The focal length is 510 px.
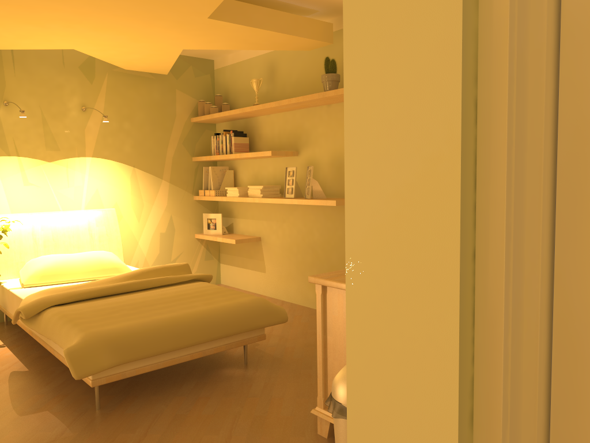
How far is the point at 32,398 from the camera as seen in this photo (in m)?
2.73

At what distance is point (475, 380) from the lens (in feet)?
3.81

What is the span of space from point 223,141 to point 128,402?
9.35 ft

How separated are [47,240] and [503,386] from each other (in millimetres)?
4055

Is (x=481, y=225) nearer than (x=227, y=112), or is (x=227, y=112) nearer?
(x=481, y=225)

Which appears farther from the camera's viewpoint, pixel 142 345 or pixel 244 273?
pixel 244 273

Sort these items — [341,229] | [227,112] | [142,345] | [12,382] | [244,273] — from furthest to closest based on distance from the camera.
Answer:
[244,273] > [227,112] > [341,229] > [12,382] > [142,345]

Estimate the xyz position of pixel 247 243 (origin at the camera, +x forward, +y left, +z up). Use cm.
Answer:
(518, 48, -22)

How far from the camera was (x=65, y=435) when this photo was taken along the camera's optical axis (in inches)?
91.7

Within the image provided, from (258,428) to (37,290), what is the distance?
2.14 meters

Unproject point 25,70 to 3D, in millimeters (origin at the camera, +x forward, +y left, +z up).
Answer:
(4246, 2239, 1252)

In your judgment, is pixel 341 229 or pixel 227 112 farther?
pixel 227 112

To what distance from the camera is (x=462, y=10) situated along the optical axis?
3.48 feet

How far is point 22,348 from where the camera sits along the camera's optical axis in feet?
11.6

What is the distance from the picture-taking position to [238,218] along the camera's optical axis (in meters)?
5.27

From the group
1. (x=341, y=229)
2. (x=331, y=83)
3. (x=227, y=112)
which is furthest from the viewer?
(x=227, y=112)

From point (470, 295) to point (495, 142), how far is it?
338 millimetres

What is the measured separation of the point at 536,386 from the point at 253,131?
13.5 ft

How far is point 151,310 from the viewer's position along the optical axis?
2863 millimetres

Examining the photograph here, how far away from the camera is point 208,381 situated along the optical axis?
2.91 metres

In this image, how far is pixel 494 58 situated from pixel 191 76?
4573mm

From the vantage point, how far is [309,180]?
4.10 m

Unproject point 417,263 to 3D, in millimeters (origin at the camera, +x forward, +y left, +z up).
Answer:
(1189, -285, -99)
